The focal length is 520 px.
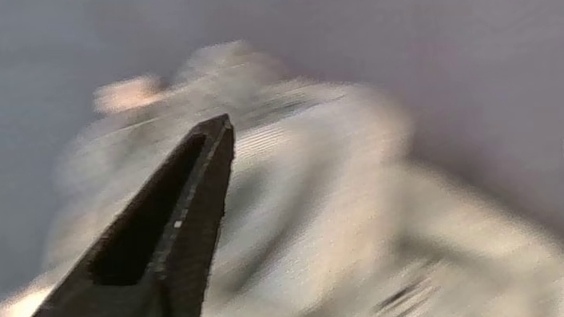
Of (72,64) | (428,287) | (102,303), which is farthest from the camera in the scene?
(72,64)

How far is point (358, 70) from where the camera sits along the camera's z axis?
1.000 feet

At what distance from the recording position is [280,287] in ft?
0.878

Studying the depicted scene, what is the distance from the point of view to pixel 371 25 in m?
0.307

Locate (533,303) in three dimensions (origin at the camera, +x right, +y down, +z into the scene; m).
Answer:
(0.127, 0.074, 0.245)

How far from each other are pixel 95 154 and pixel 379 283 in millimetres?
172

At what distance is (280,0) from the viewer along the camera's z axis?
0.319 m

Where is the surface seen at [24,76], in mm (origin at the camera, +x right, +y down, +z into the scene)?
(-156, -51, 340)

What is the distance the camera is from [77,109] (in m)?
0.335

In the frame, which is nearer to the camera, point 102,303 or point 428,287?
point 102,303

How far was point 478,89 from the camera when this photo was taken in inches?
11.51

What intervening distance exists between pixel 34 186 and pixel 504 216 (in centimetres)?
28.0

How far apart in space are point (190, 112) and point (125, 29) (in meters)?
0.086

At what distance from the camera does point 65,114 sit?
336mm

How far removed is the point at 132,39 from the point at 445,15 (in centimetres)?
19.4

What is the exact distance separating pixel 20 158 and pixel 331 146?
19.8 cm

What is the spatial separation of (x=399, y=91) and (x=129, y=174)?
158 mm

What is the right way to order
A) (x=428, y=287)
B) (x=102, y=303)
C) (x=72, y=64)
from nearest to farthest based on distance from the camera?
1. (x=102, y=303)
2. (x=428, y=287)
3. (x=72, y=64)

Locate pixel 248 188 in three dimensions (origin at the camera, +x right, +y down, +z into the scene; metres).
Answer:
(-0.016, 0.016, 0.272)

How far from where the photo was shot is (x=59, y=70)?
0.337m

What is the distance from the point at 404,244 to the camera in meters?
0.254

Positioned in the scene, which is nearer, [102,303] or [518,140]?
[102,303]
